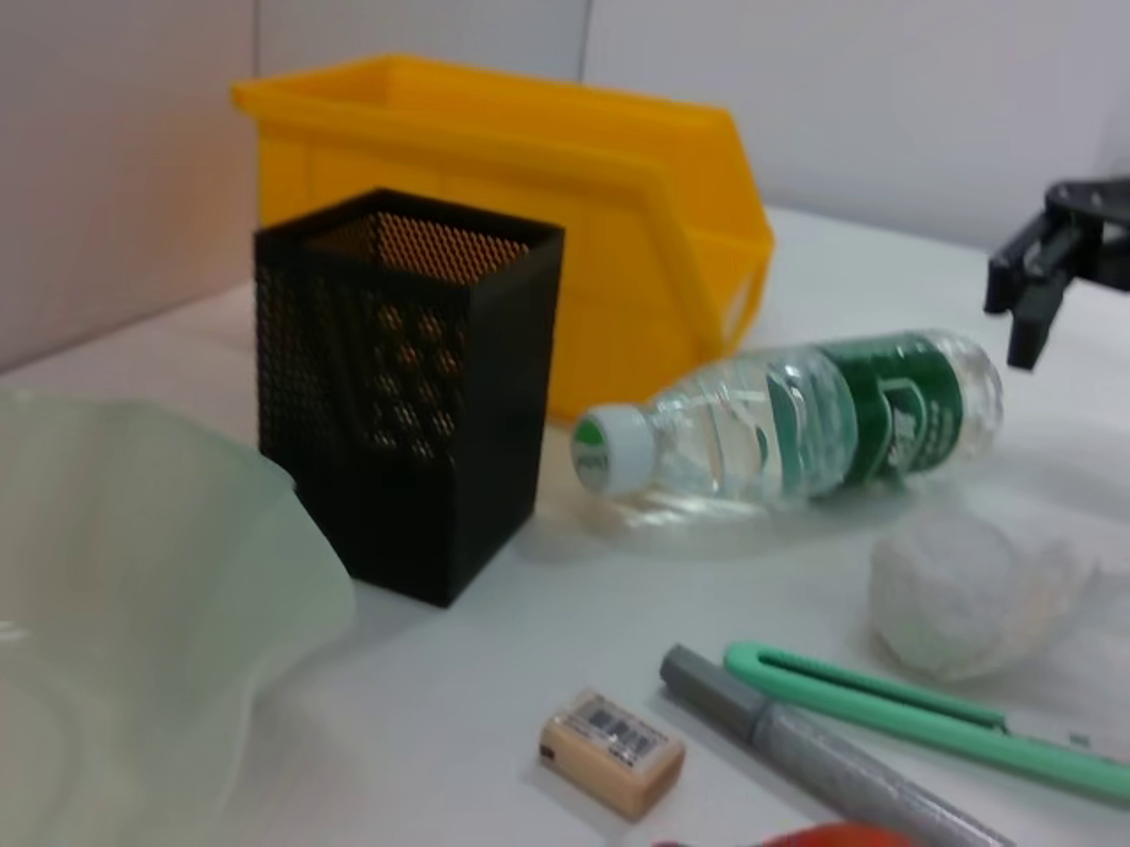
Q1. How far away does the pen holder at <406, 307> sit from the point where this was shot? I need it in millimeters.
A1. Close to 301 mm.

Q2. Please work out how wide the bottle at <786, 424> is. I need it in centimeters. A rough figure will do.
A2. I'd estimate 6 cm.

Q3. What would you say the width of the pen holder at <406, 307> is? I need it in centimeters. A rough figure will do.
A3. I'd say 9 cm.

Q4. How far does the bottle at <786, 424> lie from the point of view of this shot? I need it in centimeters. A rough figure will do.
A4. Roughly 38 cm from the viewpoint.

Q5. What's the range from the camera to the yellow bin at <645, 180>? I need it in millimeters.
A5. 401 mm, roughly.

